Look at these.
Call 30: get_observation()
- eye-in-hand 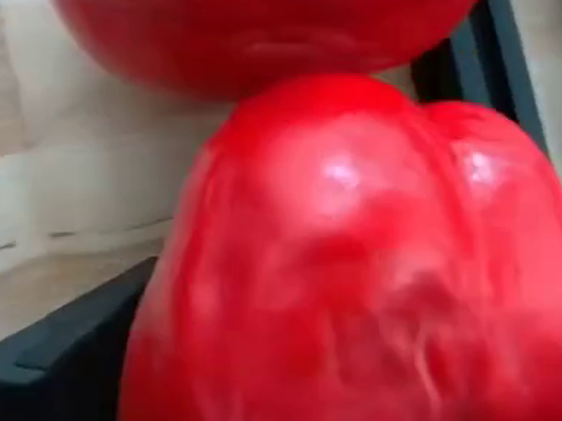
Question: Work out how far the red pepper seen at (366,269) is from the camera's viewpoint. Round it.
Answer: approx. 0.06 m

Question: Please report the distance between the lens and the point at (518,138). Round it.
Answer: approx. 0.07 m

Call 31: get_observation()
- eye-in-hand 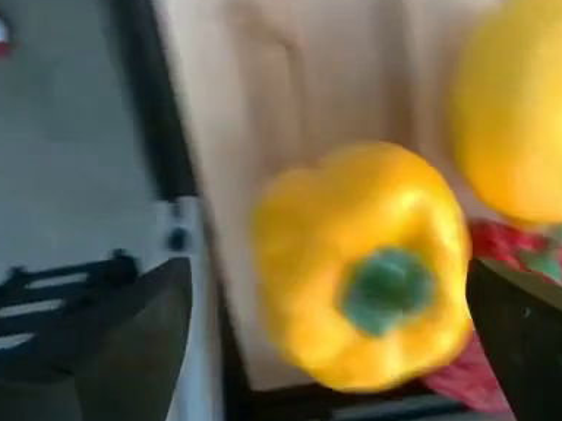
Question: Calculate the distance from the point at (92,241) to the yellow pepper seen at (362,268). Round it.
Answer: approx. 1.14 m

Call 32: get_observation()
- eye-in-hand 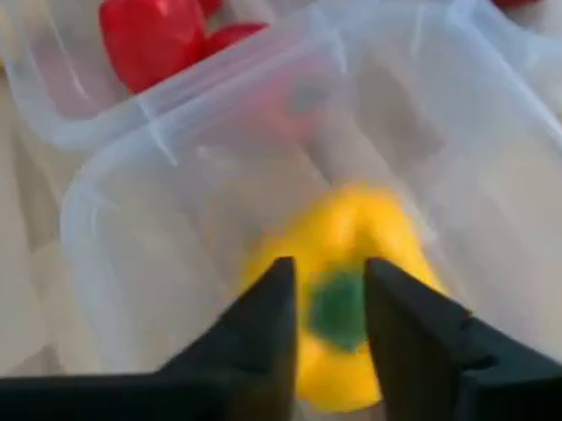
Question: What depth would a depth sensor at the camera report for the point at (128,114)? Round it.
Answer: approx. 0.20 m

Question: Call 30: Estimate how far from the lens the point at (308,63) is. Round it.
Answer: approx. 0.08 m

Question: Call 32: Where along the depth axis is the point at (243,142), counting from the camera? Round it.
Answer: approx. 0.36 m

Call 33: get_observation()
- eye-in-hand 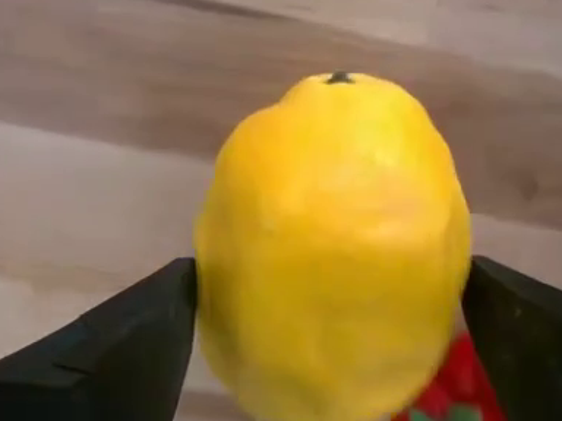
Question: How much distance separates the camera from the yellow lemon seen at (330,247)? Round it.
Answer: approx. 0.09 m

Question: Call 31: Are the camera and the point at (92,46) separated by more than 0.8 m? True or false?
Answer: true

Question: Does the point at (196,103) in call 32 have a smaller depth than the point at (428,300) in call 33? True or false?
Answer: false

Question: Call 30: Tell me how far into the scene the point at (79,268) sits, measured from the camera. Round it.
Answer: approx. 0.12 m

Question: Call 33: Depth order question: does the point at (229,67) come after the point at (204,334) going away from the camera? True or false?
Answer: true

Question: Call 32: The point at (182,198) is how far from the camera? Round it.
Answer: approx. 0.36 m

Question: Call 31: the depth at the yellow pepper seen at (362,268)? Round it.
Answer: approx. 0.14 m

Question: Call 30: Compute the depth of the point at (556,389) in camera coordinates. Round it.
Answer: approx. 0.06 m

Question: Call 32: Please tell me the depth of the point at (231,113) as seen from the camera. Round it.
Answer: approx. 0.21 m

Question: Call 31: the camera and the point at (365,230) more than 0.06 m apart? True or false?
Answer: true

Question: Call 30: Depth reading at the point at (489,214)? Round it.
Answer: approx. 0.07 m

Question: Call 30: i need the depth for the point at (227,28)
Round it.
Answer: approx. 0.07 m

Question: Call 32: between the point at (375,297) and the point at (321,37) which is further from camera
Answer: the point at (321,37)

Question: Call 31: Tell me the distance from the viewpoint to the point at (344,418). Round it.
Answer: approx. 0.24 m

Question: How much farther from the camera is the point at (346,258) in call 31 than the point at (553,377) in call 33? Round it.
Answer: 0.06 m

